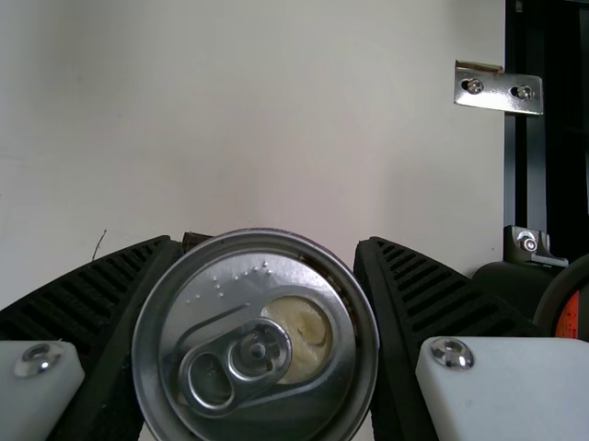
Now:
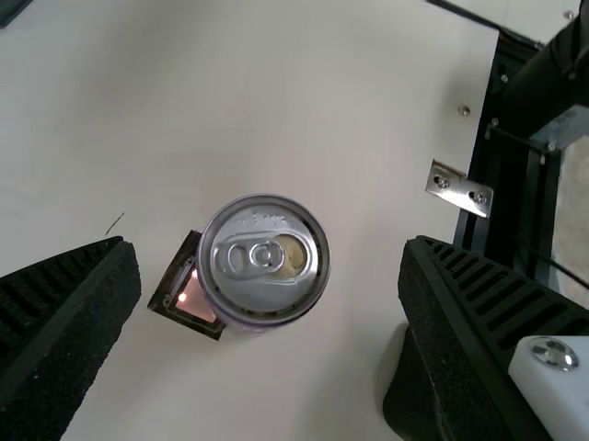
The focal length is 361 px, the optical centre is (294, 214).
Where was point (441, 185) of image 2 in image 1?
[472, 90]
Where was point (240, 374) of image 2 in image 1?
hidden
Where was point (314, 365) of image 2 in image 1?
hidden
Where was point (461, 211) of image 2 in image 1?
[506, 115]
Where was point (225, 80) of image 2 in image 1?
[177, 35]
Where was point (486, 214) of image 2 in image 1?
[538, 111]
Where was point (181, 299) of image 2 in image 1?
hidden
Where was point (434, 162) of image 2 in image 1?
[458, 63]
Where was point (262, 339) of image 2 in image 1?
hidden
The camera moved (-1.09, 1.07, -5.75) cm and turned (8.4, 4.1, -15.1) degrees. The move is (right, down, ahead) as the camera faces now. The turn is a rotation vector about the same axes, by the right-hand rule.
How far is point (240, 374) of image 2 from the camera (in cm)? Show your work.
Same point in image 1: hidden, so can't triangulate
Depth by eye: about 26.6 cm
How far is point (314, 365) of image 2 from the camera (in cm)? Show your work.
Same point in image 1: hidden, so can't triangulate
Depth by eye: about 27.7 cm
